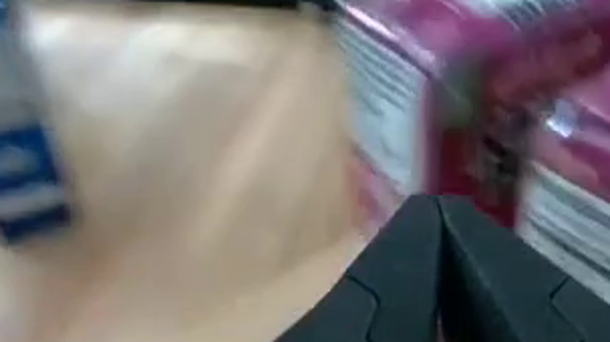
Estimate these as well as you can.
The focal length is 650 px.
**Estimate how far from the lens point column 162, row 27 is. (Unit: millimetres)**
approximately 523 millimetres

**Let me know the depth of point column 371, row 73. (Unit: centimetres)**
approximately 16.1 centimetres

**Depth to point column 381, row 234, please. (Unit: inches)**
approximately 3.4 inches

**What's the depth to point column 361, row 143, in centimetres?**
approximately 18.4 centimetres

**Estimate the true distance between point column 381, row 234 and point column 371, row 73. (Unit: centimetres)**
approximately 8.1 centimetres

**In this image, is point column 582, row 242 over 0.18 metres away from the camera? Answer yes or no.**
no

